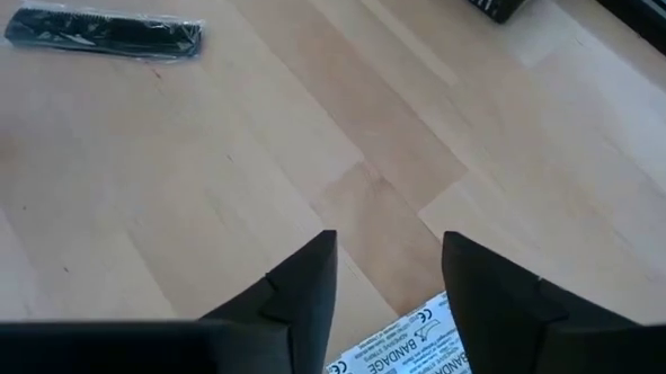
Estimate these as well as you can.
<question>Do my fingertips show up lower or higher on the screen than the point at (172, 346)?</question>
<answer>The fingertips are higher in the image.</answer>
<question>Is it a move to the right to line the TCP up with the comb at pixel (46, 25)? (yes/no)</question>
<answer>no</answer>
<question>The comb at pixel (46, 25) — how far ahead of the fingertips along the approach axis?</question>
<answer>That'd be 17.7 centimeters.</answer>
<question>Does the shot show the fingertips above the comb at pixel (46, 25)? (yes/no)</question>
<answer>No.</answer>
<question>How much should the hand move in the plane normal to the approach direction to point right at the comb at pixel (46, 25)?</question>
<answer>You'd move 22.6 centimeters left and 7.1 centimeters up.</answer>
